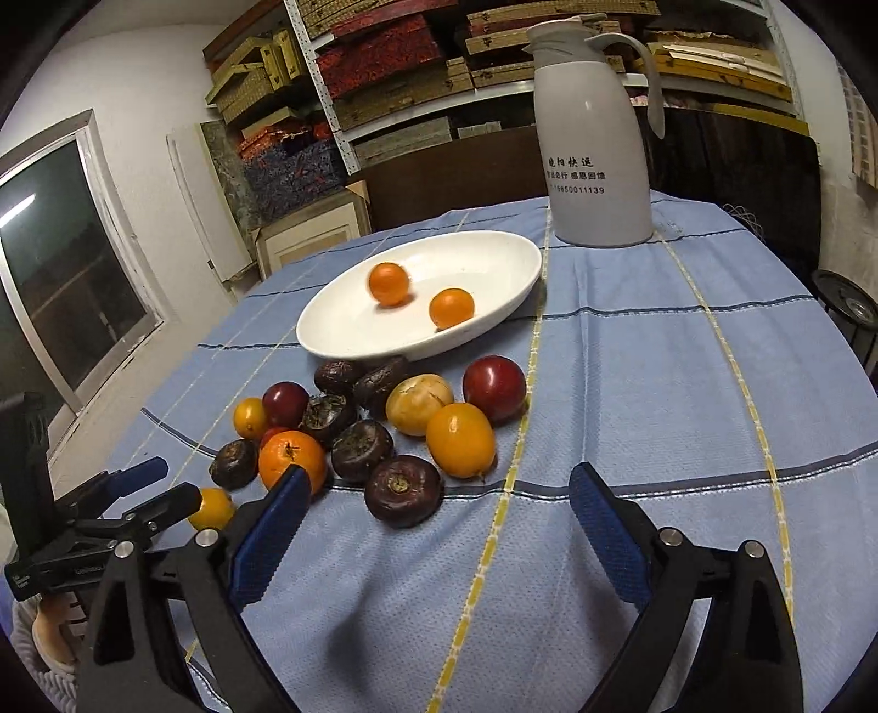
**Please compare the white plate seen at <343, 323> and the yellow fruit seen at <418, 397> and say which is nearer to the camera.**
The yellow fruit is closer to the camera.

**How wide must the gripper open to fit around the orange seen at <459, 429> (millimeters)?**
Somewhere near 34mm.

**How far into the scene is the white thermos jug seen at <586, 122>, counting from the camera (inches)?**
10.5in.

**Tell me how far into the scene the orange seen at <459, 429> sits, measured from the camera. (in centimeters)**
17.1cm or so.

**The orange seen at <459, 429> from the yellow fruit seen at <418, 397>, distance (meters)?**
~0.036m

